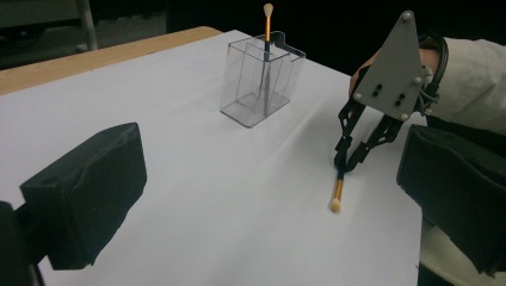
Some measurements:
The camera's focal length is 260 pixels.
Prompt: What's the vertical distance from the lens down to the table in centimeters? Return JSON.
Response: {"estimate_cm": 22.2}

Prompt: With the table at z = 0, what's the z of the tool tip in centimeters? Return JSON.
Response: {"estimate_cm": 15.8}

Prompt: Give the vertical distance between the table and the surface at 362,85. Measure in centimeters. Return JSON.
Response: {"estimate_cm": 11.6}

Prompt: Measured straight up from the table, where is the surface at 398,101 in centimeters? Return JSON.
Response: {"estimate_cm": 11.2}

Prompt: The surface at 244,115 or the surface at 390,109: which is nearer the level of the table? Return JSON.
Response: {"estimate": "surface at 244,115"}

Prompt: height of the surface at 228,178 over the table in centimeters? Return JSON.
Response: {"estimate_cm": 0.0}

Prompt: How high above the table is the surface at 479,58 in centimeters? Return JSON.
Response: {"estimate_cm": 15.6}

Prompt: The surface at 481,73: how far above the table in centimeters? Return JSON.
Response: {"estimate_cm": 14.2}

